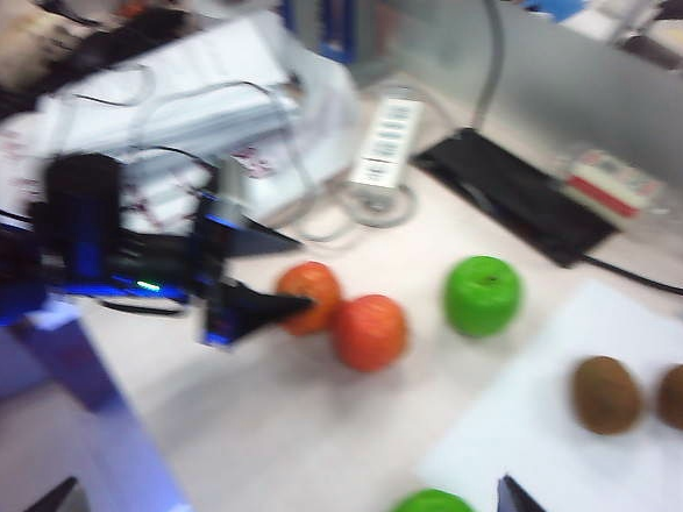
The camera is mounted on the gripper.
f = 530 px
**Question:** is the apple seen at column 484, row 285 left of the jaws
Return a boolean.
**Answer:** False

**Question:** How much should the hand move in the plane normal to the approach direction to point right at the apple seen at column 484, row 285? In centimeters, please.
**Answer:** 14.0 cm right, 18.9 cm down

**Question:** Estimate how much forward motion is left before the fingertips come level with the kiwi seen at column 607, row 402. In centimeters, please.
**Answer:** Approx. 27.3 cm

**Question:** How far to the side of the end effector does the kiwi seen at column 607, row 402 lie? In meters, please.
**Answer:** 0.232 m right

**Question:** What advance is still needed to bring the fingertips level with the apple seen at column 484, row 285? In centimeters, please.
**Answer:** Approx. 36.8 cm

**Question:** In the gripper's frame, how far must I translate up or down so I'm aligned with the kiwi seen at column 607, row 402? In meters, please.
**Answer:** 0.245 m down

